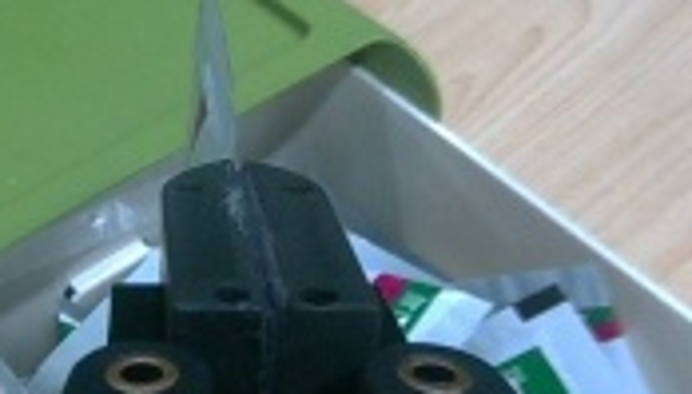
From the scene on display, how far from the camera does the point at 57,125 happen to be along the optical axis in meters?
0.175

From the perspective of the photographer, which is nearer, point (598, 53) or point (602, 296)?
point (602, 296)

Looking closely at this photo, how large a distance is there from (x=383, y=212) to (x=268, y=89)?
53mm

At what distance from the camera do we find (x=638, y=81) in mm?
391

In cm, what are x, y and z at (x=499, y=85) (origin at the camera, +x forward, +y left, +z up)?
(38.2, -6.1, 4.6)

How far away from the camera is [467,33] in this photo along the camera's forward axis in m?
0.401

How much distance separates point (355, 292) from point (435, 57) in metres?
0.314

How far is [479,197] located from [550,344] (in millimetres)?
34

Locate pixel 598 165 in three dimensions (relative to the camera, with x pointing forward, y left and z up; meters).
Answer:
(0.358, -0.093, 0.012)

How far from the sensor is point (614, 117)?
375 mm

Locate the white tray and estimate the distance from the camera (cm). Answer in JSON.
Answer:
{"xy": [586, 248], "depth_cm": 18.3}

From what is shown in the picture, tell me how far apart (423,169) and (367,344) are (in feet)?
0.398

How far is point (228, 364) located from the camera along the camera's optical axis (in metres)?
0.082

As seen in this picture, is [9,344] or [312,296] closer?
[312,296]

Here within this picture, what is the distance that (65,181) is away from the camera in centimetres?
16.2

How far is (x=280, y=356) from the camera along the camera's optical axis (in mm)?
83

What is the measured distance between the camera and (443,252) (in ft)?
0.694

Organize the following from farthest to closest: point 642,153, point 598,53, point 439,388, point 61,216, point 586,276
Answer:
point 598,53 > point 642,153 > point 586,276 > point 61,216 > point 439,388

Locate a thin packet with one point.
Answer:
(212, 73)
